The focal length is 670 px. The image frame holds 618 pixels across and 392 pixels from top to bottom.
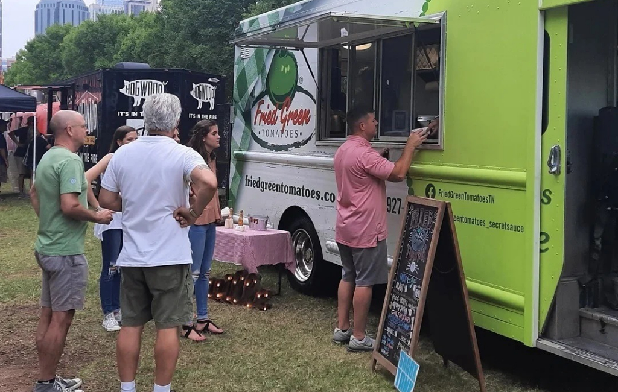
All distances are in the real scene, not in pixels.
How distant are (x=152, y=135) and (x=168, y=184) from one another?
302mm

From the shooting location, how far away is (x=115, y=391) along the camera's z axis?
4219mm

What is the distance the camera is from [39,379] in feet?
13.3

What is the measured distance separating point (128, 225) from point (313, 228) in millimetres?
2892

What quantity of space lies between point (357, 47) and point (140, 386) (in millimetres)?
3136

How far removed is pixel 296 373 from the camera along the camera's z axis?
4.51 meters

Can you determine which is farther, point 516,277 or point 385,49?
point 385,49

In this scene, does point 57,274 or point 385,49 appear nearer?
point 57,274

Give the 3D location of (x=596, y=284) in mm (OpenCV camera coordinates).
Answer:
(1775, 546, 4164)

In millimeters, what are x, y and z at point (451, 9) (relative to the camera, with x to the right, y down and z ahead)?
(941, -1233, 4469)

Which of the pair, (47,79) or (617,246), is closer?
(617,246)

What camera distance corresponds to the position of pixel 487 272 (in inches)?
166

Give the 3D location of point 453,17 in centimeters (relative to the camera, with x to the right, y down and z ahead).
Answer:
(95, -118, 445)

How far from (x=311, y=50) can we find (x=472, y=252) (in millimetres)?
2658

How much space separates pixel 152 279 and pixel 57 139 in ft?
3.68

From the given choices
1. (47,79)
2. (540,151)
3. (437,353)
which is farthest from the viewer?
(47,79)

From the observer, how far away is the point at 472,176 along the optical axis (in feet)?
13.9

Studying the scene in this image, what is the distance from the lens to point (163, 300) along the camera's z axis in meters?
3.57

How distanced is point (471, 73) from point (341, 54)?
1.75 metres

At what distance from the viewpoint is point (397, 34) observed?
16.6 feet

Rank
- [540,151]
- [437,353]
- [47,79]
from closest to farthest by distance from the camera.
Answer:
[540,151] → [437,353] → [47,79]

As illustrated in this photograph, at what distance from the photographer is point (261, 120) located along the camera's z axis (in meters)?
7.07

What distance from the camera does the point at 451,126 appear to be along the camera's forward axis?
14.5 feet
